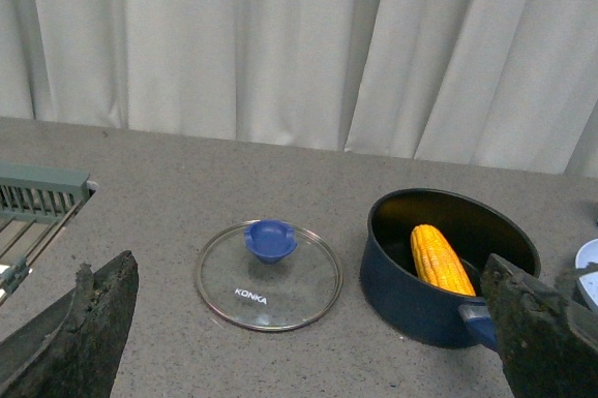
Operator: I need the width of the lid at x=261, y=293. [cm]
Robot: 11.7 centimeters.
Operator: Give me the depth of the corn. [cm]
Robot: 41.7 centimeters.
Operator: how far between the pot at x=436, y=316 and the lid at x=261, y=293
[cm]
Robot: 17.9 centimeters.
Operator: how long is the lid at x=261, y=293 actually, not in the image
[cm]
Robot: 16.6 centimeters.
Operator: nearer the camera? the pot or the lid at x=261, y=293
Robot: The pot.
